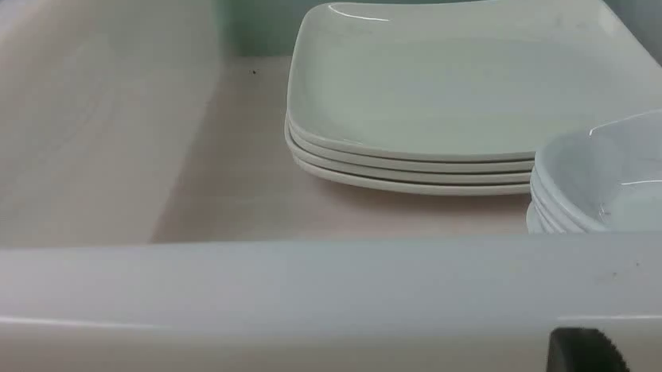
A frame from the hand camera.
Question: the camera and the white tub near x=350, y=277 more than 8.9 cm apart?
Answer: Yes

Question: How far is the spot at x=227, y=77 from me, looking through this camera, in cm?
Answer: About 57.2 cm

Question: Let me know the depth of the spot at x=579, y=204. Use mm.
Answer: About 297 mm

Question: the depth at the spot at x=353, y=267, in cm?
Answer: About 14.7 cm

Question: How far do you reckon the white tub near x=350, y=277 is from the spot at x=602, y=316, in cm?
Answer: About 4.9 cm

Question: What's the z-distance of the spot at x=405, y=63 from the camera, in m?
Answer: About 0.529 m

